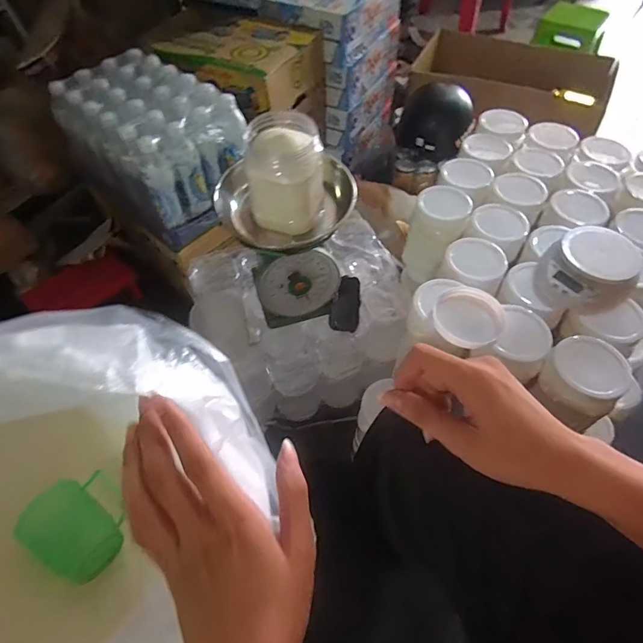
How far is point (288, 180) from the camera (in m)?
0.535
